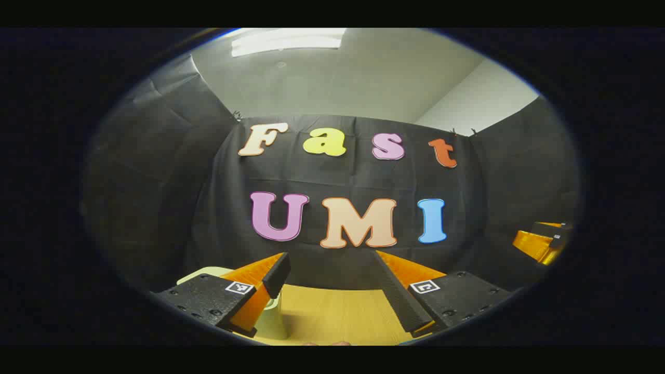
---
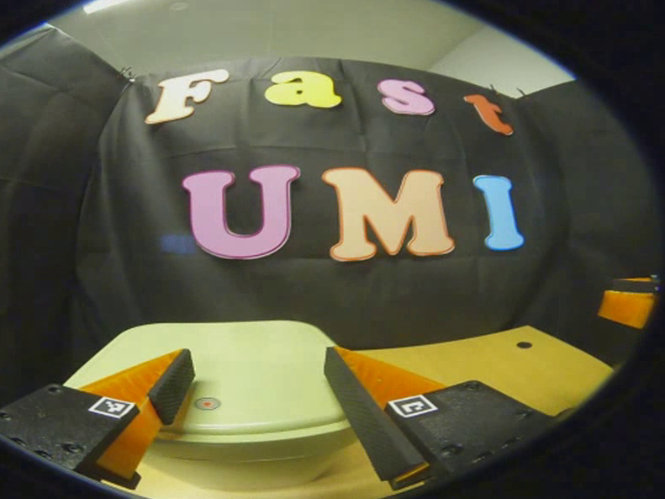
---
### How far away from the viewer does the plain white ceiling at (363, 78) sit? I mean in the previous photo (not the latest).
It's roughly 1.661 meters from the lens.

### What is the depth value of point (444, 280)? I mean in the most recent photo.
Maybe 0.725 meters.

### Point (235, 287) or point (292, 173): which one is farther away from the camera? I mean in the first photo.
Point (292, 173) is the more distant one.

